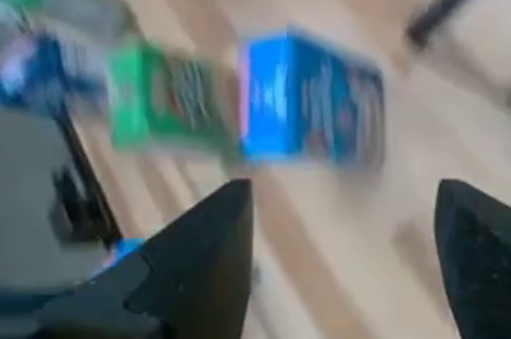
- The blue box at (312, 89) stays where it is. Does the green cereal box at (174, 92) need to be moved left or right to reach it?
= right
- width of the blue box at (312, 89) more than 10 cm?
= No
